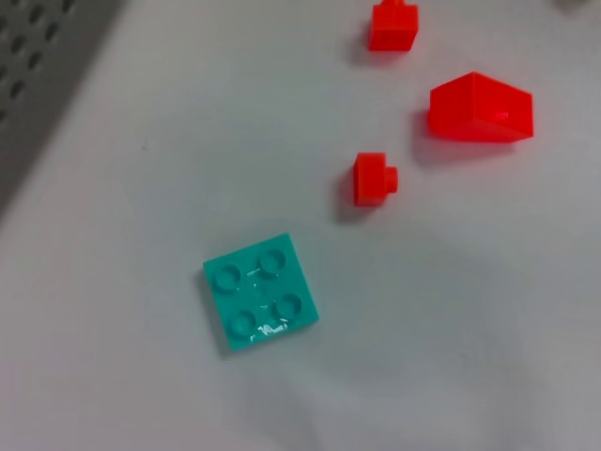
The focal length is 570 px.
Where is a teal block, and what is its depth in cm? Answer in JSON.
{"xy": [261, 303], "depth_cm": 19.2}
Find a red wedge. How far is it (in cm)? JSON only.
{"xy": [481, 107], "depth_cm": 18.5}
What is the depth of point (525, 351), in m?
0.20
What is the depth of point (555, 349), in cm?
19.5
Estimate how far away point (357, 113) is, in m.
0.21
